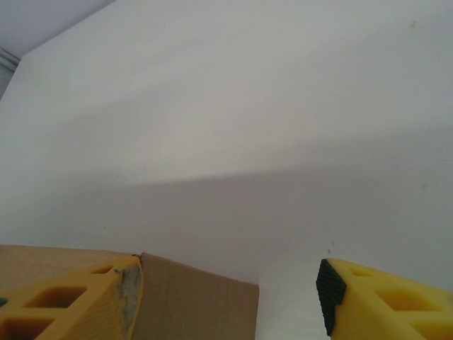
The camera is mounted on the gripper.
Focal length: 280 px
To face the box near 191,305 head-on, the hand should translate 17 millimetres left and 35 millimetres down.
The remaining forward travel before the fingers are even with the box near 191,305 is 15 millimetres.
